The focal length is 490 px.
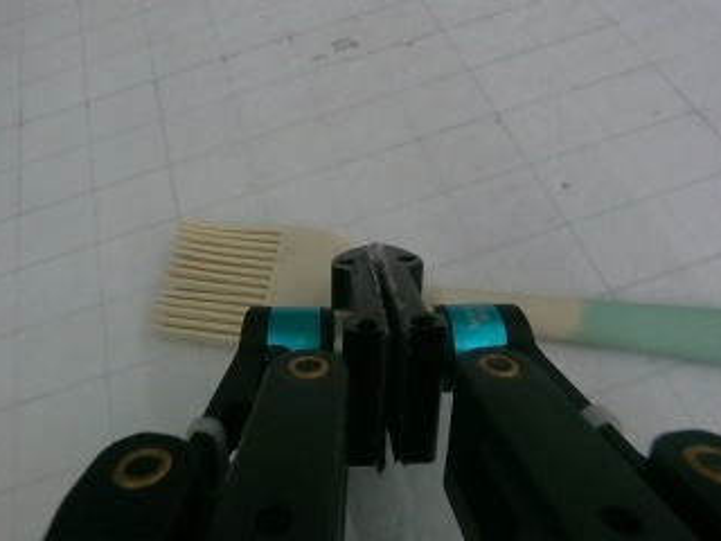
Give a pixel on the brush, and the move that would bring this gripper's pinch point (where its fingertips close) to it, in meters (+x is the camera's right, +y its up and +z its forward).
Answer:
(228, 278), offset (-0.033, 0.004, 0.009)

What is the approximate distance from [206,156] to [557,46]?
11.1cm

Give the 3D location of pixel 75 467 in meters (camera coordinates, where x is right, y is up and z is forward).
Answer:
(-0.064, -0.044, 0.104)

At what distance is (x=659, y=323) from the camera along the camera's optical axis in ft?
0.359

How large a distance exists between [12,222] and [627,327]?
165 millimetres

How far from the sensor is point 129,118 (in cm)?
15.2

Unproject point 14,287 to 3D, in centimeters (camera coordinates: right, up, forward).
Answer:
(-9.5, -0.5, 12.7)

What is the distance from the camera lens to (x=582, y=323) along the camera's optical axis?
0.111 metres

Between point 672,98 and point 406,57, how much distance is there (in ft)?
0.246

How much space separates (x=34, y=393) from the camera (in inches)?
4.44

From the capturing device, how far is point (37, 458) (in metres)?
0.106

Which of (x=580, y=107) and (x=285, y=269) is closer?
(x=285, y=269)

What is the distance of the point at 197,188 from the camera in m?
0.137

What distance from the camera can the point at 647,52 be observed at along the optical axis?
0.487 feet

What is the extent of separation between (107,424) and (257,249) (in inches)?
2.14

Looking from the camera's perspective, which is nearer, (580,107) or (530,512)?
(530,512)

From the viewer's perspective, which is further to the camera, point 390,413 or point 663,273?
point 663,273

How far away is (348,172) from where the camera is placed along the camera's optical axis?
0.136 m
